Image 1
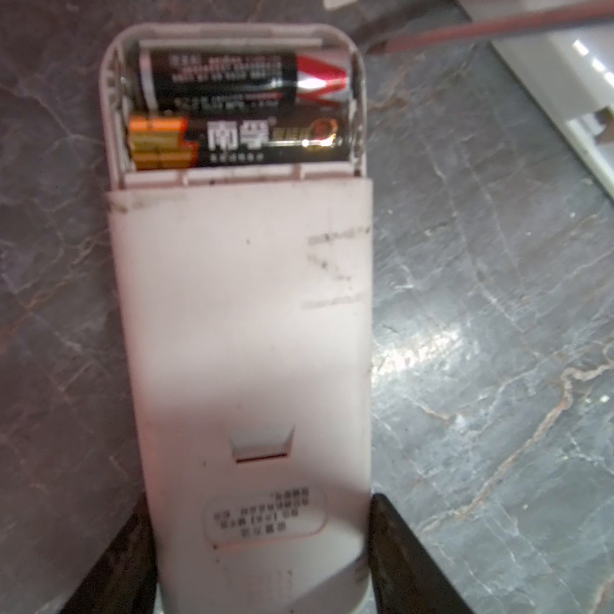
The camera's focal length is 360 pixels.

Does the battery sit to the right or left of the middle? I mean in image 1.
left
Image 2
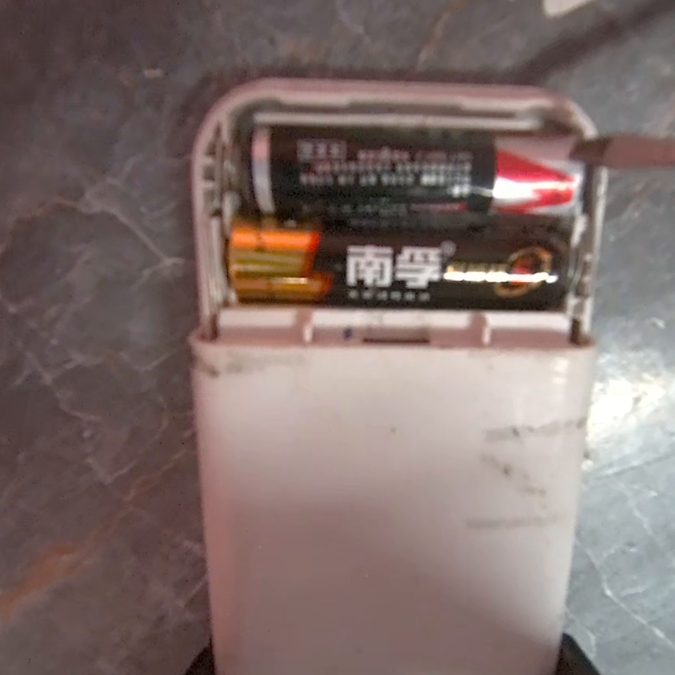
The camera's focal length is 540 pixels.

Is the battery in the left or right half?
right
